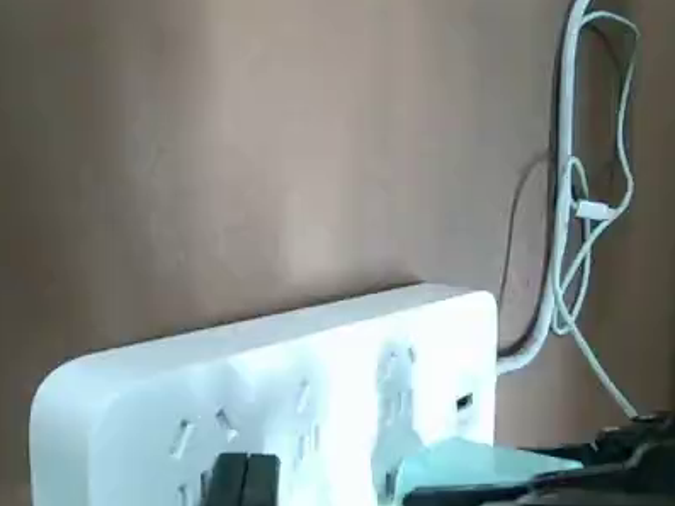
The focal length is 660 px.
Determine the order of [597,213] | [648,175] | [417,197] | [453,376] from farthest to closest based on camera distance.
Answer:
[648,175] → [597,213] → [417,197] → [453,376]

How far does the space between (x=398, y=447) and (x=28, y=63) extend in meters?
0.156

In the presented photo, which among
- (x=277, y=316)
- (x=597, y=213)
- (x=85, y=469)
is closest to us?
(x=85, y=469)

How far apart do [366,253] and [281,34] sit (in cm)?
8.4

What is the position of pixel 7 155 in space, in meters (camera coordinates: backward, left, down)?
(-0.137, 0.071, -0.021)

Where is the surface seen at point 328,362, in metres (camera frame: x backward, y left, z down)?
(-0.186, 0.003, 0.031)

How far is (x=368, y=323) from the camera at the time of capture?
0.200 metres

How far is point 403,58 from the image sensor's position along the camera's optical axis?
259 mm

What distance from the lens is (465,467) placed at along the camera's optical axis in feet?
0.650

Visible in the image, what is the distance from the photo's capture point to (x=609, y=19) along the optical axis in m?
0.450

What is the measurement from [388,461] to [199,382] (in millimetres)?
86

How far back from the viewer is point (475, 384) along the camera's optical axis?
0.838 ft

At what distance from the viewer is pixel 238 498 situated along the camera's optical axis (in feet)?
0.411

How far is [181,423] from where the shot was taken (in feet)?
0.477

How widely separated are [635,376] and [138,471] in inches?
20.32

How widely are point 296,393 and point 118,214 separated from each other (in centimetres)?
6.6

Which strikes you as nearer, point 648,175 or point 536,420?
point 536,420

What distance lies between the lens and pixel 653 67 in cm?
53.9

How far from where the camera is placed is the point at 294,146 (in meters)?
0.211

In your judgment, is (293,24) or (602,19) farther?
(602,19)

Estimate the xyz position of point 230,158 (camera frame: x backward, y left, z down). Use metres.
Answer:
(-0.190, 0.031, -0.027)

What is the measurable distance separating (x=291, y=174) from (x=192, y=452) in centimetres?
9.7

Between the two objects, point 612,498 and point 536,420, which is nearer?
point 612,498
